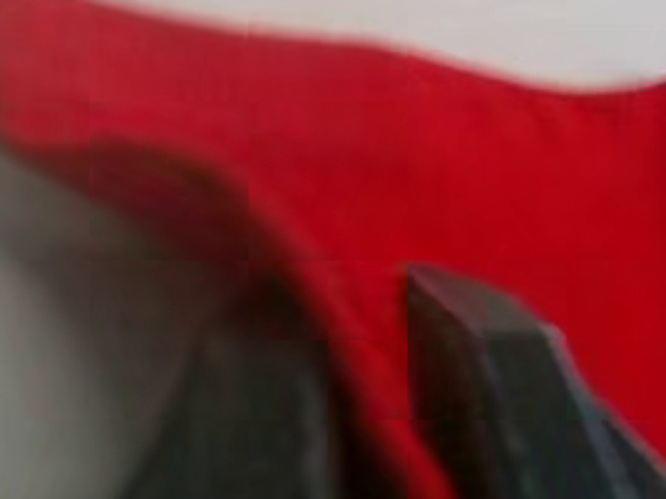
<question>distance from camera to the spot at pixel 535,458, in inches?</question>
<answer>2.6</answer>
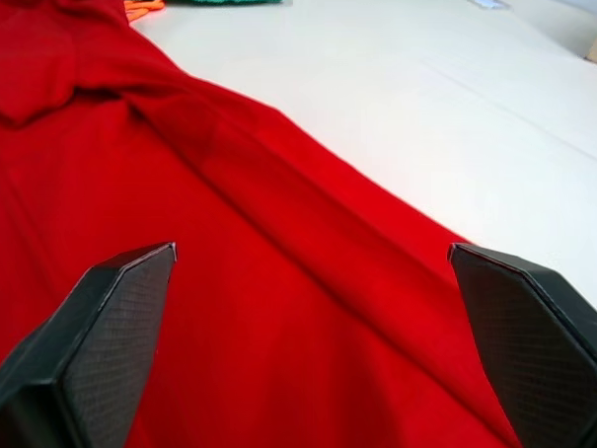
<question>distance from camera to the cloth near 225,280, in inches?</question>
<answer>6.3</answer>
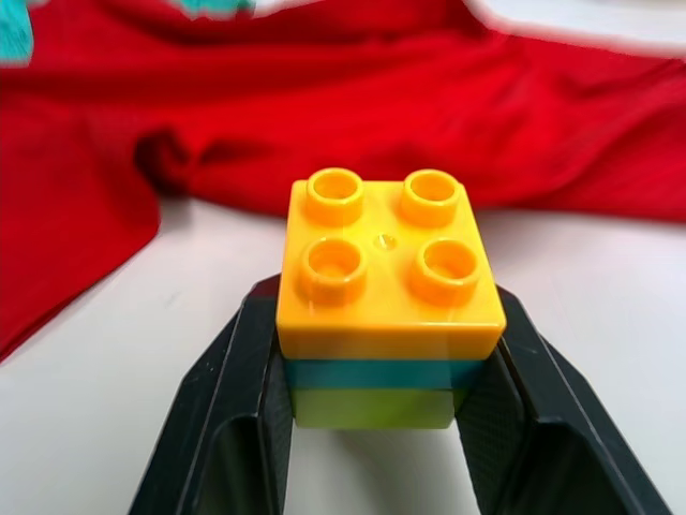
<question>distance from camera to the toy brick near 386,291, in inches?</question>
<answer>2.5</answer>
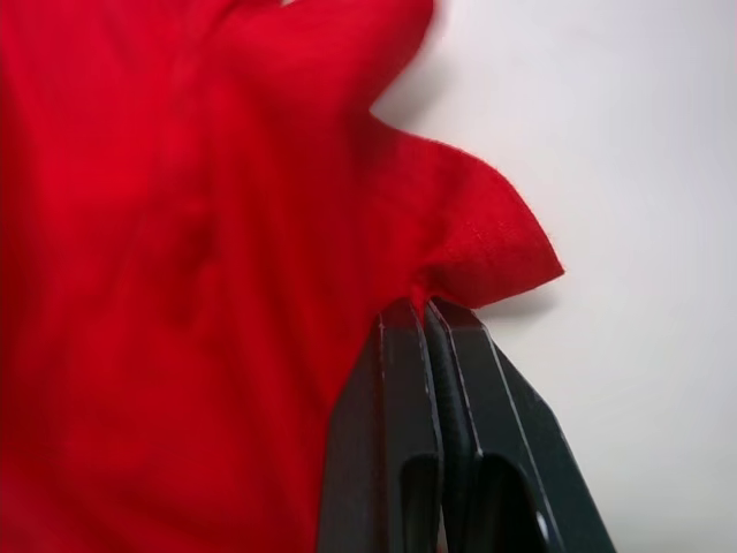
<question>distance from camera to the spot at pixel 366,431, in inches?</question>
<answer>2.4</answer>
